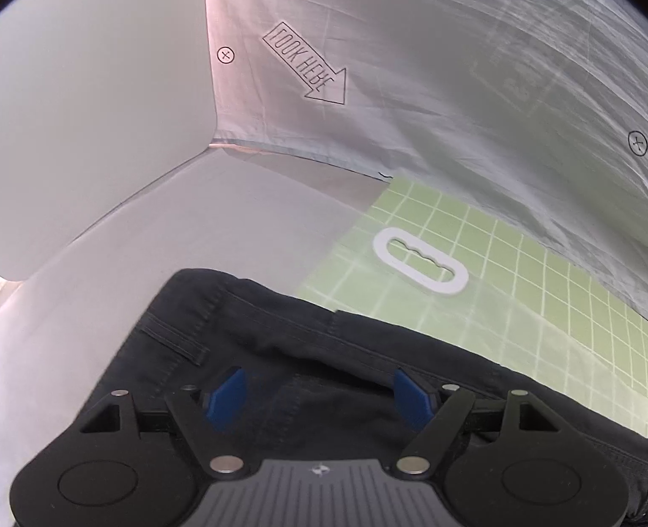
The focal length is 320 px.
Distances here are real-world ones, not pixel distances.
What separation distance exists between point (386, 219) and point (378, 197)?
0.04 metres

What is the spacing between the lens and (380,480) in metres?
0.05

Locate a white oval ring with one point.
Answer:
(421, 261)

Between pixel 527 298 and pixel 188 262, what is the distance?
0.34 m

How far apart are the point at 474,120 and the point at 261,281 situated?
0.29 metres

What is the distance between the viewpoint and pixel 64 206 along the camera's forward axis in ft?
0.91

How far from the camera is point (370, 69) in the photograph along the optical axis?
0.33 meters

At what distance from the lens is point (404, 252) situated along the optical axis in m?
0.31

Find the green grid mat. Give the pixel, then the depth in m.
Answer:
(531, 286), 0.289 m

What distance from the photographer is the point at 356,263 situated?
295 millimetres

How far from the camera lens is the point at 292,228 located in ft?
1.07

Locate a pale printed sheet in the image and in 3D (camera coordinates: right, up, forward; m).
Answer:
(447, 96), at (0.139, 0.194, 0.304)

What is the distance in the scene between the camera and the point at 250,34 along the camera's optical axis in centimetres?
33.3

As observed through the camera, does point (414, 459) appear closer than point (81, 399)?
Yes

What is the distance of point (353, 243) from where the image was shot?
12.36 inches

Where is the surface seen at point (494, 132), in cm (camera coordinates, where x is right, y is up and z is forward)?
(19.3, 15.5, 30.0)

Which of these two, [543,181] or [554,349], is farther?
[543,181]

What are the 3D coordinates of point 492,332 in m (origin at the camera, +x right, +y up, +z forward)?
(0.152, -0.059, 0.250)

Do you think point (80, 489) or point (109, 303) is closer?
point (80, 489)

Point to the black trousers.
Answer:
[286,371]

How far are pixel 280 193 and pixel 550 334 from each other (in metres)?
0.34
